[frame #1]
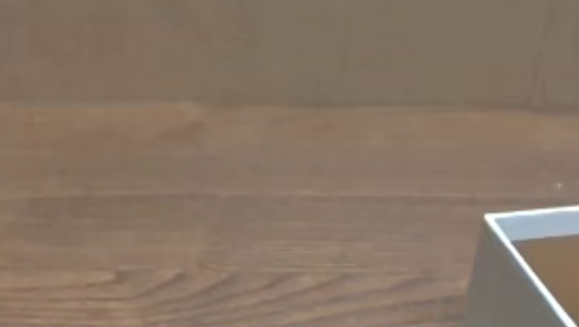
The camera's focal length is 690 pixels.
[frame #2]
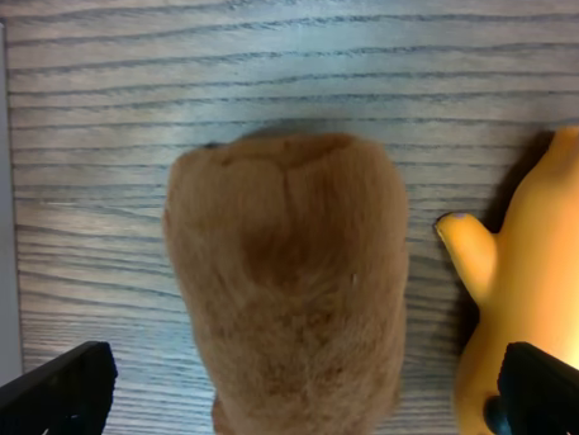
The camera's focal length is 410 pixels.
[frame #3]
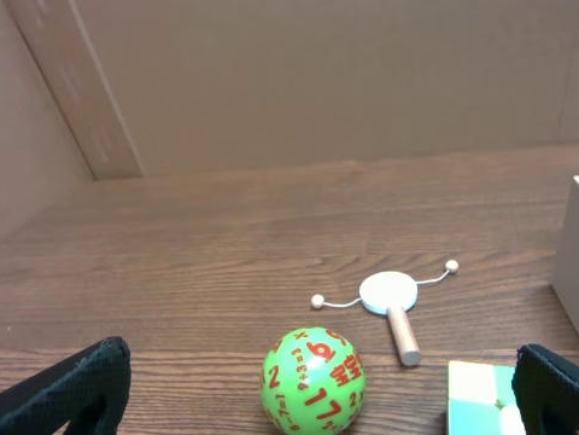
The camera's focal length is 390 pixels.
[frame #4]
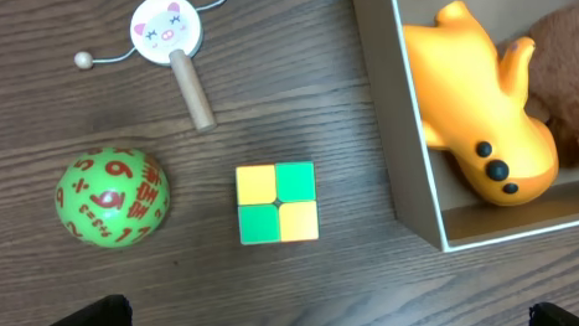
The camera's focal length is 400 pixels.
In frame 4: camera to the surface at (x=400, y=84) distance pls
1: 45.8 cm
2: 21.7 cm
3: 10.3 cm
2
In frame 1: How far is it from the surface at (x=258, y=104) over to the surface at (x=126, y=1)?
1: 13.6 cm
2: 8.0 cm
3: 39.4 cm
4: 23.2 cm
1
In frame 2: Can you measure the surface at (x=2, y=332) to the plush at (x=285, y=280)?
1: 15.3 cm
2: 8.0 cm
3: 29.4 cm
1
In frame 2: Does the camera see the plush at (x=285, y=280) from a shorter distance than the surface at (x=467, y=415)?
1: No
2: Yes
2
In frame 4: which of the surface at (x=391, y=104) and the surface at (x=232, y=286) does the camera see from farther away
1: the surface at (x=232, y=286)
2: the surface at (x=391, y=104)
1
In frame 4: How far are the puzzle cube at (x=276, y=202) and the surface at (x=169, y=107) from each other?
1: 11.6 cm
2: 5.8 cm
1
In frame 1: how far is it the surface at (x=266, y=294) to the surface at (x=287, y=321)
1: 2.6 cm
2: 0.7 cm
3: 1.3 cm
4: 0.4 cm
1
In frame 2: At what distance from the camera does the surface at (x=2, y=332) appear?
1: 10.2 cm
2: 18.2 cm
2
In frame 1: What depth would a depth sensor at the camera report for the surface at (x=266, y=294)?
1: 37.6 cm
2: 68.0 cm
1
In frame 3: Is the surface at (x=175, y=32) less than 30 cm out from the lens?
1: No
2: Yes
1
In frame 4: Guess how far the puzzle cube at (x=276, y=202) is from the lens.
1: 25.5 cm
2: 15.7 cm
1
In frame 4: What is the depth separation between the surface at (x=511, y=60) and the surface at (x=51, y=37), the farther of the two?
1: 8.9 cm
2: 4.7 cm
1
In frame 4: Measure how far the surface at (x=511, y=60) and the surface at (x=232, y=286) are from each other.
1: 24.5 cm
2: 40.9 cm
1
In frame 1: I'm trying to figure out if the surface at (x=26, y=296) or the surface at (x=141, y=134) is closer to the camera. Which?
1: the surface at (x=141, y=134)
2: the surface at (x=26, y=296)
2
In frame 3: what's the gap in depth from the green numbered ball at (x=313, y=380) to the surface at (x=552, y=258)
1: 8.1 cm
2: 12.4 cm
2
